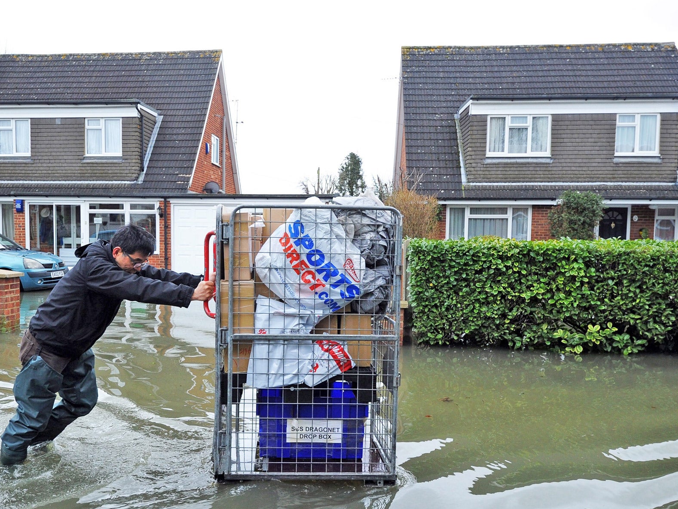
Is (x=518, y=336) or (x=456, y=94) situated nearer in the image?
(x=518, y=336)

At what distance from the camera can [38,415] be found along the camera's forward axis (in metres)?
4.01

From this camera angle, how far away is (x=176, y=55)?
22.9 metres

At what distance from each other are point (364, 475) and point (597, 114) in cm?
1753

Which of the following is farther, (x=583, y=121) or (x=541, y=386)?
(x=583, y=121)

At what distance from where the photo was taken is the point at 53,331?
3990 mm

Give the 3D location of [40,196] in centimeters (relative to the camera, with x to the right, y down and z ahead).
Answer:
(-871, -170, 1873)

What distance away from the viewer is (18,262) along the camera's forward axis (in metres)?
13.3

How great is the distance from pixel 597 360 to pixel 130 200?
14636 mm

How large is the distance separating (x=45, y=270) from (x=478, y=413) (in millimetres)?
11032

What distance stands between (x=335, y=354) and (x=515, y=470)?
153cm

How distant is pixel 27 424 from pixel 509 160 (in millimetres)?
17073

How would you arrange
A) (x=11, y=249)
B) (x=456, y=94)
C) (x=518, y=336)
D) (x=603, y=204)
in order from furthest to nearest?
1. (x=456, y=94)
2. (x=603, y=204)
3. (x=11, y=249)
4. (x=518, y=336)

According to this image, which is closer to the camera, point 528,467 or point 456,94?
point 528,467

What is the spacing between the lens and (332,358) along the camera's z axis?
3826mm

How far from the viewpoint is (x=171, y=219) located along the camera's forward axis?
61.5ft

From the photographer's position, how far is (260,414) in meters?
3.94

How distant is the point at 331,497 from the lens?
3.85 m

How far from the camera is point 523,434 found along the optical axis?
5.07m

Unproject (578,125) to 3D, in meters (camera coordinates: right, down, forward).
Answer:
(6.75, -3.63, 19.11)

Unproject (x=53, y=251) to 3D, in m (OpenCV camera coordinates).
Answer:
(-8.53, -0.09, 19.13)

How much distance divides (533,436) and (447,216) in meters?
14.2

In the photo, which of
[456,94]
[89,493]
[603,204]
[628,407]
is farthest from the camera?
[456,94]
